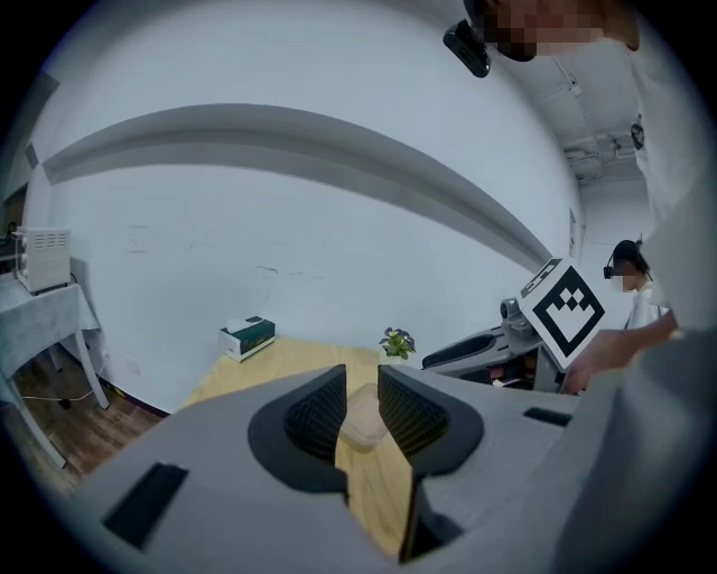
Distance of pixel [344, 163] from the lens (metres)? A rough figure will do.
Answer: 0.56 m.
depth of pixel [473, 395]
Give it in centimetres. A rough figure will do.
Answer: 5 cm.
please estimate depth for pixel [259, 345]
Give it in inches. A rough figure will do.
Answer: 18 in.
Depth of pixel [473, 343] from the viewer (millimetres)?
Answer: 183 mm.
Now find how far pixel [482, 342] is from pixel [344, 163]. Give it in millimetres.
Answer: 683 mm.
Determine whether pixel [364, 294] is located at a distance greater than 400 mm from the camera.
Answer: Yep.
